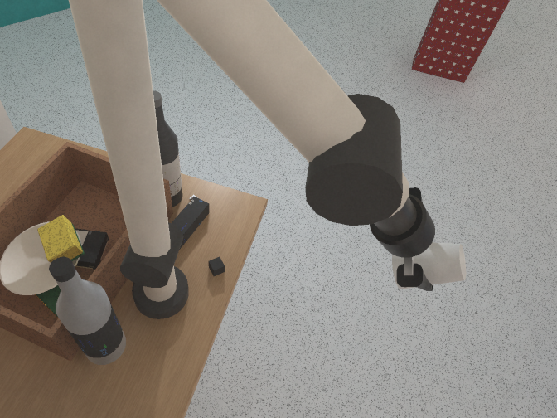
> What's the camera depth reading for the cube at pixel (216, 266)?
Roughly 904 mm.
> Depth estimate for the bottle at pixel (87, 314), please.
Roughly 629 mm.
> How much further away from here is the sponge at pixel (60, 240) than point (313, 148)?
Roughly 428 mm.
> Point (84, 217) is less than 460 mm from camera, true?
No.
